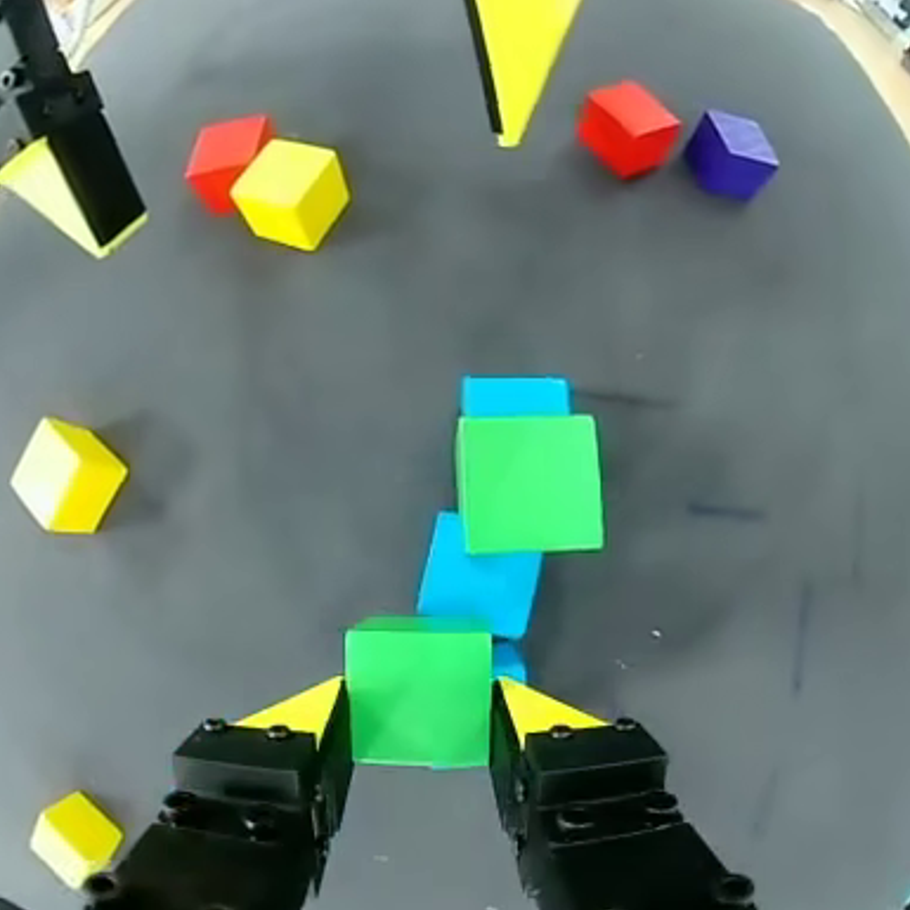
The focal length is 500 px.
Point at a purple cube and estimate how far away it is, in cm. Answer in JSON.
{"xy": [731, 154], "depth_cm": 14.4}
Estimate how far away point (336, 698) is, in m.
0.091
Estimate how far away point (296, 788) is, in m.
0.060
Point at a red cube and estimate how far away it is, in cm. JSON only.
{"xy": [625, 128], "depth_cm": 14.6}
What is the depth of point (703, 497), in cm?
16.3
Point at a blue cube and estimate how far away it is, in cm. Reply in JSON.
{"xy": [488, 589], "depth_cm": 13.2}
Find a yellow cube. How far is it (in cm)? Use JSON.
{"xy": [69, 473], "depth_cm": 13.6}
